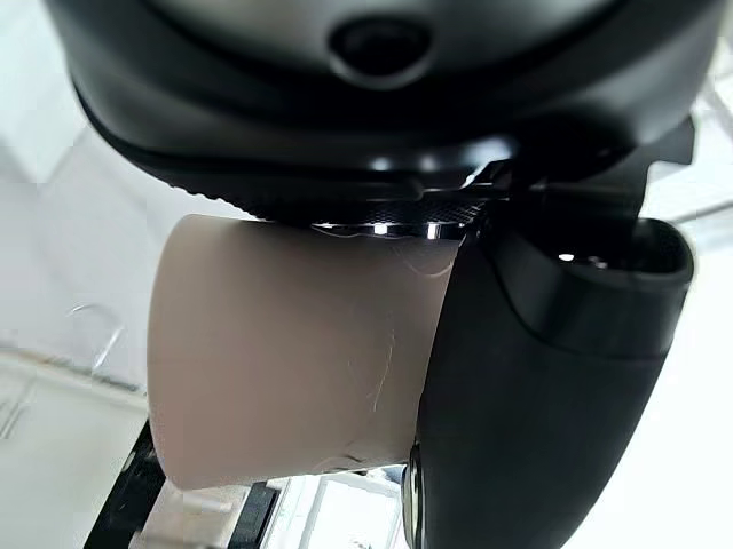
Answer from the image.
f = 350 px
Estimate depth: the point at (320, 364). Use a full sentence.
Looking through the camera, the point at (320, 364) is about 8.3 cm away.
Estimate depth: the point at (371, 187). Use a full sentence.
Looking through the camera, the point at (371, 187) is about 6.0 cm away.
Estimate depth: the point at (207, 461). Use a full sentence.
Looking through the camera, the point at (207, 461) is about 7.8 cm away.
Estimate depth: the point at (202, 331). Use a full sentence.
Looking through the camera, the point at (202, 331) is about 7.8 cm away.
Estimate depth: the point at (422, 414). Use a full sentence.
Looking through the camera, the point at (422, 414) is about 8.3 cm away.
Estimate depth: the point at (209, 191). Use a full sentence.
Looking through the camera, the point at (209, 191) is about 6.6 cm away.
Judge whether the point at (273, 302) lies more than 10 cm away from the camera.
nope
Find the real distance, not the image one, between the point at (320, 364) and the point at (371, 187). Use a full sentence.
Between the point at (320, 364) and the point at (371, 187), the distance is 4.5 cm.
